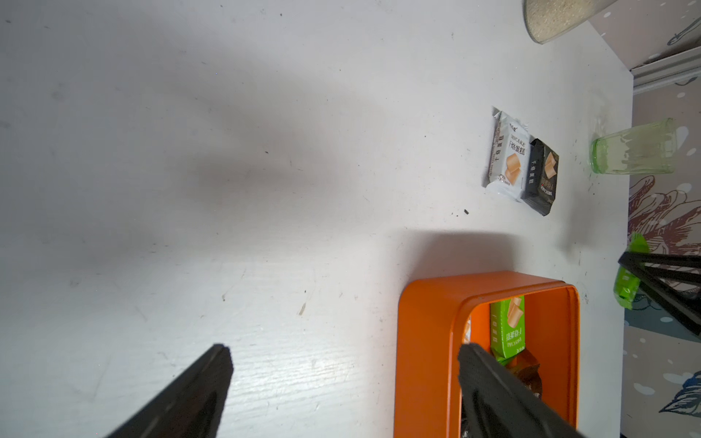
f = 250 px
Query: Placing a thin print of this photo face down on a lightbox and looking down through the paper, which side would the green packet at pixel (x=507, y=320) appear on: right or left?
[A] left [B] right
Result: A
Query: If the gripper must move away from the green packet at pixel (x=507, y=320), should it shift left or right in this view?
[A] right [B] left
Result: B
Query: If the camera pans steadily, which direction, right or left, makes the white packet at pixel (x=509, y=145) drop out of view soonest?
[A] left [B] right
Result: A
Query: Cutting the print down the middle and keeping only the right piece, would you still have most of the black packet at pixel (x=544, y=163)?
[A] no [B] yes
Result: B
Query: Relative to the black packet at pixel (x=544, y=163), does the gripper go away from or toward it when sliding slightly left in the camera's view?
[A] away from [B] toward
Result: A
